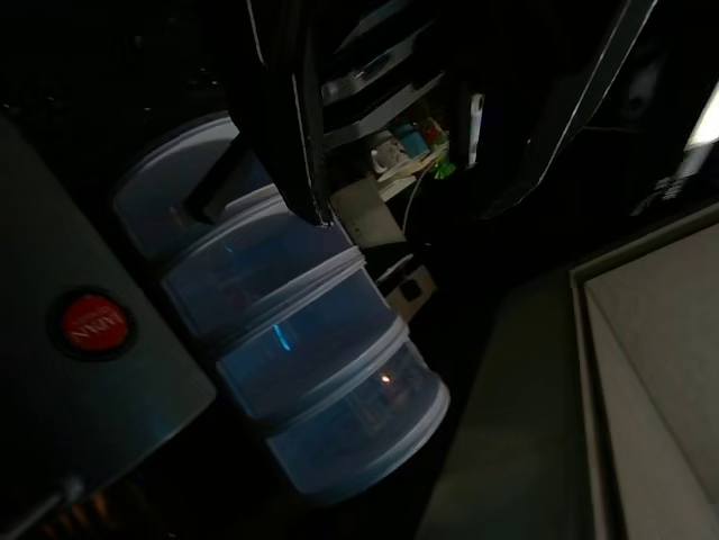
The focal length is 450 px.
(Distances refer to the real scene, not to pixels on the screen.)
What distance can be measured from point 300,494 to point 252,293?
0.22 meters

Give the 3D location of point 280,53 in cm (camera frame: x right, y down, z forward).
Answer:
(-1.1, -3.2, 6.3)

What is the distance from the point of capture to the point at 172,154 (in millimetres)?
434

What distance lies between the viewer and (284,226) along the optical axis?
1.589ft

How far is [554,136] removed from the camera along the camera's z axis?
0.07 m

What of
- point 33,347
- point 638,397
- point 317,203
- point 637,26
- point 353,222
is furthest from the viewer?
point 638,397

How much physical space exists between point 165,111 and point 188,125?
0.04 m

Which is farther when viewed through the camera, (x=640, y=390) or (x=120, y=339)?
(x=640, y=390)

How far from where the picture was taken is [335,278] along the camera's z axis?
481mm

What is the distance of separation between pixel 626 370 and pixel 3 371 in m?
1.32

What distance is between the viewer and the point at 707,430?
2.957 ft

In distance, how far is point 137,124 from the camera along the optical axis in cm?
38.9

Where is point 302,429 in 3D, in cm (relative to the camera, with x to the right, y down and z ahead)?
(-6.1, 16.7, 48.6)

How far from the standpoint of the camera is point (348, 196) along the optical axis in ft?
2.73

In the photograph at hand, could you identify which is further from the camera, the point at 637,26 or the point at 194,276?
the point at 194,276

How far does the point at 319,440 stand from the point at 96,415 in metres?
0.28

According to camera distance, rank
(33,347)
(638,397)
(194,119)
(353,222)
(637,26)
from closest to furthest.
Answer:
(637,26) → (33,347) → (194,119) → (353,222) → (638,397)

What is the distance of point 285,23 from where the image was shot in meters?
0.06

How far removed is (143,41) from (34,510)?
11.57 inches

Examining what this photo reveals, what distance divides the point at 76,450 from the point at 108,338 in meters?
0.06

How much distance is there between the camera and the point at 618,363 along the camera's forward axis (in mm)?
1194

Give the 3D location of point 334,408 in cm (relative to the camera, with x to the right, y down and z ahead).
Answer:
(-2.7, 14.7, 49.3)

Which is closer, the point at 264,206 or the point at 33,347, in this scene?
the point at 33,347
